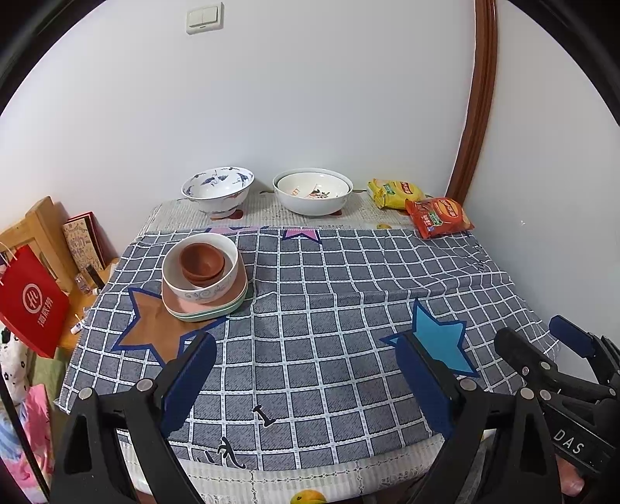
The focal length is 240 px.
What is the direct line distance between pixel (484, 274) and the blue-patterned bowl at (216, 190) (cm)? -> 68.8 cm.
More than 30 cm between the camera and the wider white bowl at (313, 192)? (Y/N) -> Y.
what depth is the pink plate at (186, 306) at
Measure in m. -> 0.318 m.
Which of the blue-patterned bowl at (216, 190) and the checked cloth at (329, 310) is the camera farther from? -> The blue-patterned bowl.
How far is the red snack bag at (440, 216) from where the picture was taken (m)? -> 0.513 m.
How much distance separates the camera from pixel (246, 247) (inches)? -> 17.8 in.
